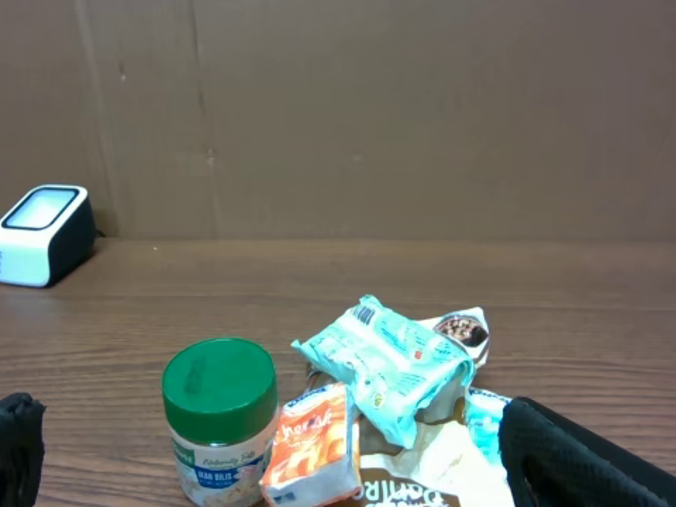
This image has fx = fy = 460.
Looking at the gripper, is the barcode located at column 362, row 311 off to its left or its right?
My answer: right.
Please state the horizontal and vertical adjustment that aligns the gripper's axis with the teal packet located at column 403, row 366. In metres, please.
The sideways and vertical offset from the gripper's axis to the teal packet located at column 403, row 366 is 0.075 metres to the right and 0.114 metres down.
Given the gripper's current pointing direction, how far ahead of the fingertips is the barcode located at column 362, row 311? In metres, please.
I'd say 0.220 metres.
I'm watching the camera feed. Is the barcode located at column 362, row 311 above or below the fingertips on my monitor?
In the camera image, the barcode located at column 362, row 311 is above the fingertips.
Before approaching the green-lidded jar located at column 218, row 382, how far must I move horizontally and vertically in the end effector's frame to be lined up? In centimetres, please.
Shift 3.6 centimetres to the left and 10.0 centimetres down.
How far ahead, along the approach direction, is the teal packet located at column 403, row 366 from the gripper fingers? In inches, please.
6.3 inches more.
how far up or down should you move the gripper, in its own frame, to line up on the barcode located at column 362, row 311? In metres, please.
The up/down offset of the barcode located at column 362, row 311 from the tool axis, in the end effector's frame, is 0.111 metres down.
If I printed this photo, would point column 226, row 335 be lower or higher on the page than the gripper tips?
Point column 226, row 335 is higher in the photo.
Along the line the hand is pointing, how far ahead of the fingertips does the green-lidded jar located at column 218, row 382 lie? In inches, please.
Around 5.1 inches forward.
